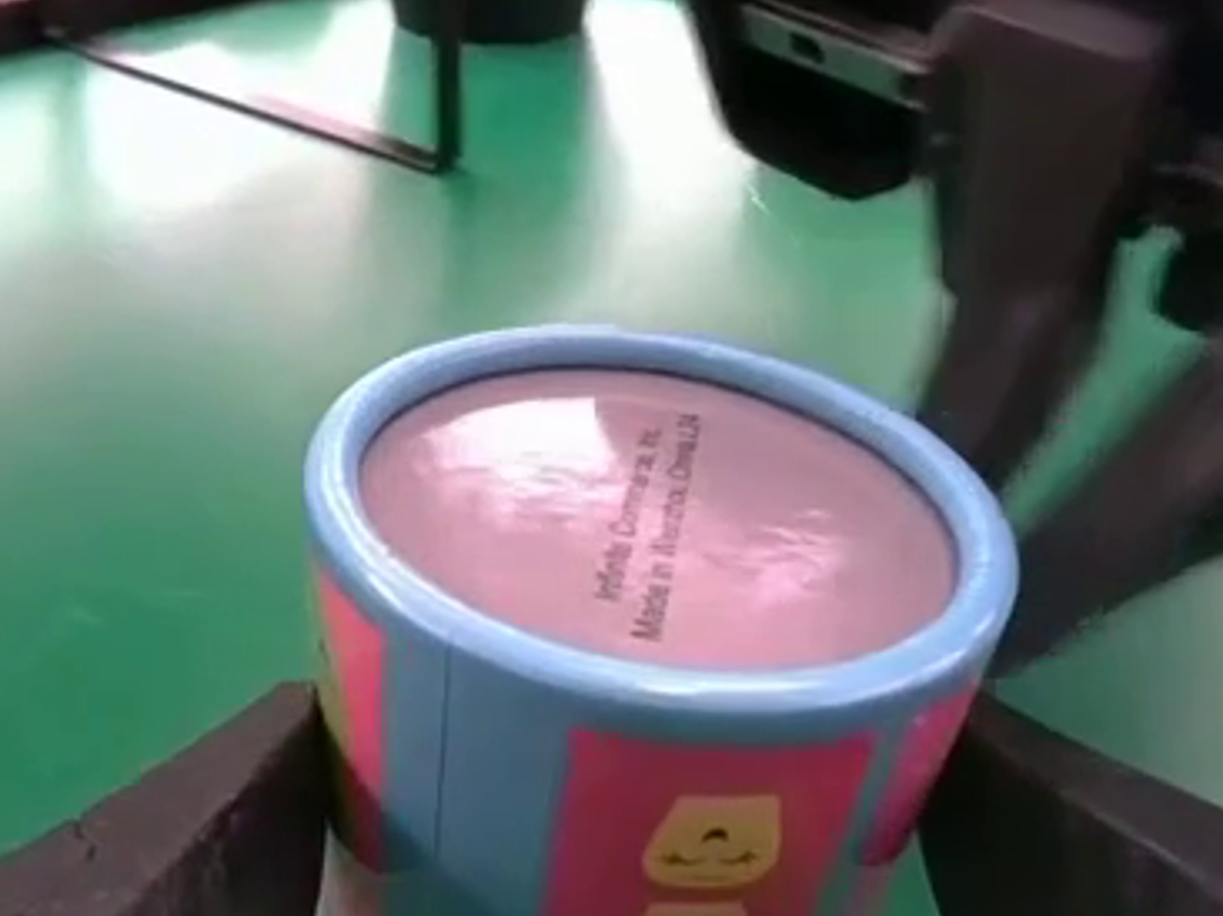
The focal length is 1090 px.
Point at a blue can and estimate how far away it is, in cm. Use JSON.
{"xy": [623, 830], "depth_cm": 7.8}
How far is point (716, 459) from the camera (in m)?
0.10
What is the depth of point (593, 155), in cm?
33.8
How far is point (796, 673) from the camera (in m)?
0.07
